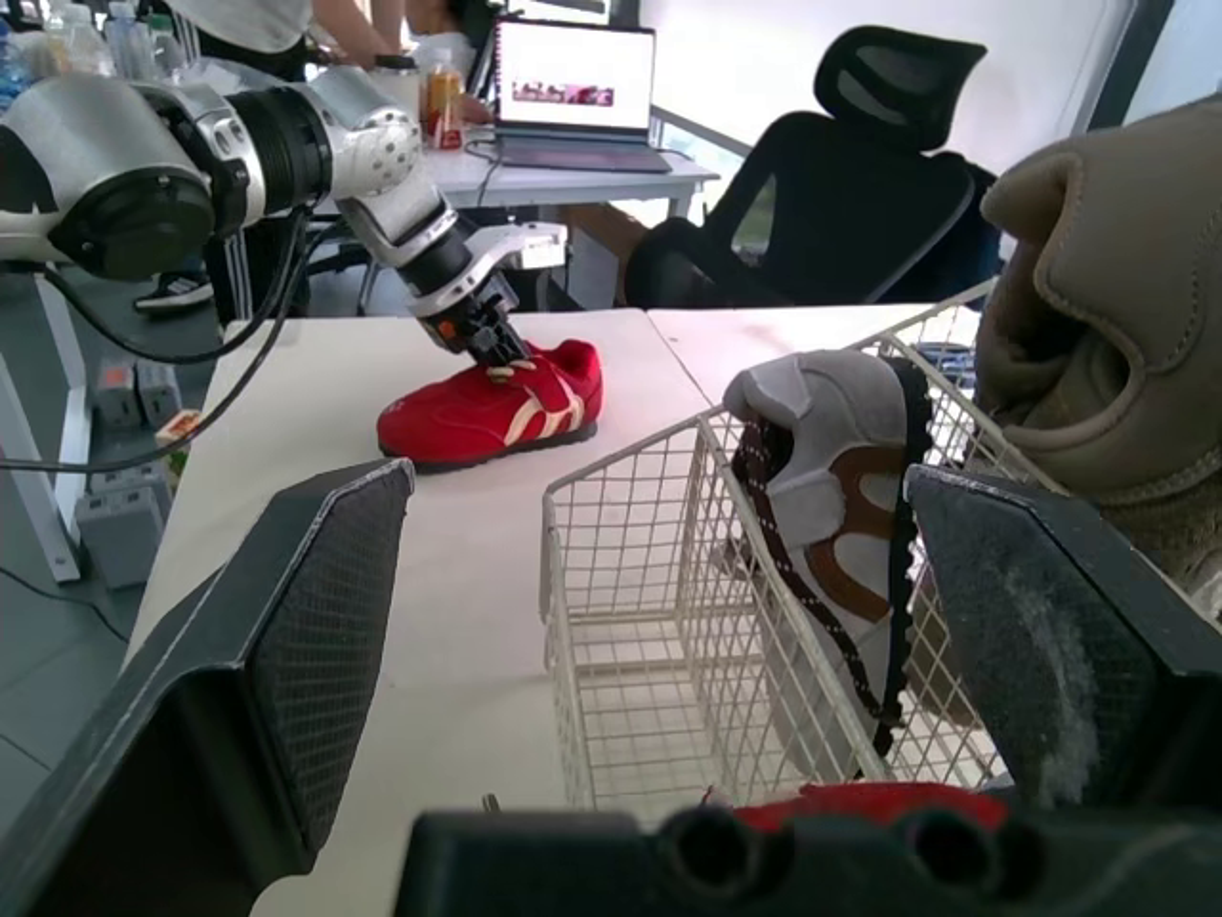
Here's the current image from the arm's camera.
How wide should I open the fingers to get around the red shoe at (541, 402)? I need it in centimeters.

6.3

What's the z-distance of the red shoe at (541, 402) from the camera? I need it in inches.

20.5

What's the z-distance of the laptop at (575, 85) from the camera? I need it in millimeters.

1558

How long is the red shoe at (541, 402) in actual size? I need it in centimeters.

16.1

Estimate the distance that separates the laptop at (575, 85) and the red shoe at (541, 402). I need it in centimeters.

127.2

